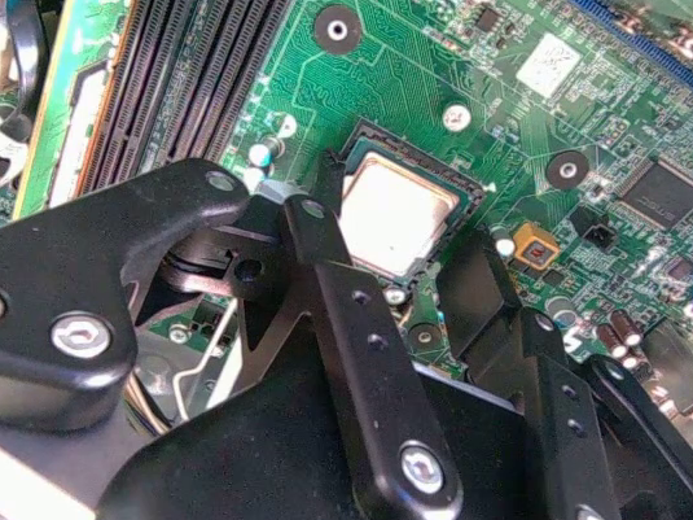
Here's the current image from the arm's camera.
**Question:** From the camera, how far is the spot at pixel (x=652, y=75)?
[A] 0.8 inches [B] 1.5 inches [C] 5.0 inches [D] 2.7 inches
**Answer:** C

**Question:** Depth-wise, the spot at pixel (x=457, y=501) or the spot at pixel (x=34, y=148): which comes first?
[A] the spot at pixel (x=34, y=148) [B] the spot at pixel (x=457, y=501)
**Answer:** B

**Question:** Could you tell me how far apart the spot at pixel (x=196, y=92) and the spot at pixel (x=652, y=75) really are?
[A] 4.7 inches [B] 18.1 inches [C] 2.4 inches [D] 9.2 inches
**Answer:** A

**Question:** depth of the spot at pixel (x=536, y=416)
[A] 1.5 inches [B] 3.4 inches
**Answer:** B

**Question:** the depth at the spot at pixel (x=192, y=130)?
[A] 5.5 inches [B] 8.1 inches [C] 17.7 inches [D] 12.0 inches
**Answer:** A

